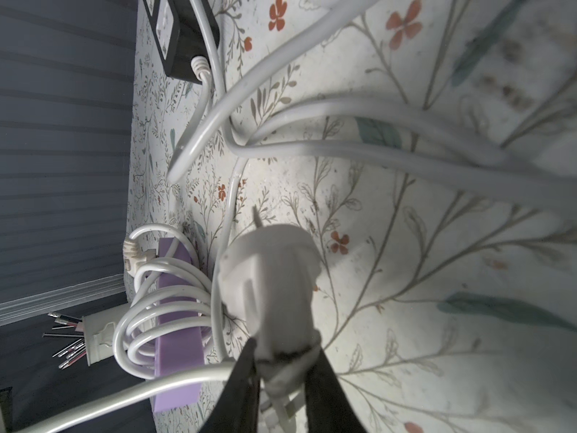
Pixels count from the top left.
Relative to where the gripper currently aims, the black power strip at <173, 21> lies 84 mm to the left and 125 mm up.
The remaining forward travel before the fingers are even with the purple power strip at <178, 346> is 63 mm.
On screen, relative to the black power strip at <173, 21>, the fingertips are lower.
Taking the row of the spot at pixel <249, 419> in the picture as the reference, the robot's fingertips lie above it.
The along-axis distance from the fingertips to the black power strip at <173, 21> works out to 156 mm.
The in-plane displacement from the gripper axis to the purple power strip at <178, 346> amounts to 84 mm to the left and 85 mm down.
